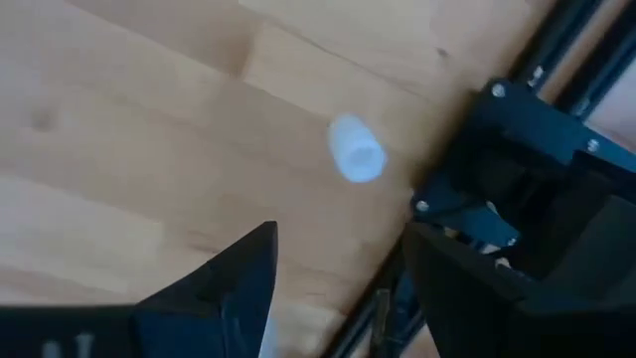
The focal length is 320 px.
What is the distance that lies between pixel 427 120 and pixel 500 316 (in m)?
0.229

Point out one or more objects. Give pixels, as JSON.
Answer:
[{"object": "small white bottle", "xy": [355, 149]}]

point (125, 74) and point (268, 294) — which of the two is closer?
point (268, 294)

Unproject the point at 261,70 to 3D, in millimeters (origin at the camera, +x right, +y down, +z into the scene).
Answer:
(-44, -83, 248)

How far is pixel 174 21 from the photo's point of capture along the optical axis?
0.761 feet

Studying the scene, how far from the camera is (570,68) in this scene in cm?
25.6

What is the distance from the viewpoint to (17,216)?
0.954 feet

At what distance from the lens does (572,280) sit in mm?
158

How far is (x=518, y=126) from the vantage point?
0.246 metres

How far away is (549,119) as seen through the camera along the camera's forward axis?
0.242m

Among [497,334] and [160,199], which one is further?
[160,199]

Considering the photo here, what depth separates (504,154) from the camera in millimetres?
238

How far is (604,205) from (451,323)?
0.128 m

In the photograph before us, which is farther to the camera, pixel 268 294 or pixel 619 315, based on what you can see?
pixel 268 294

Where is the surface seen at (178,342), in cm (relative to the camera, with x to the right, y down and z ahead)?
(-1.9, 2.3, 4.3)

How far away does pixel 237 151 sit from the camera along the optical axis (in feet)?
0.901

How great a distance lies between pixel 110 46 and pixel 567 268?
0.325 metres

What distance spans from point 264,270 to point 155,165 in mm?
235
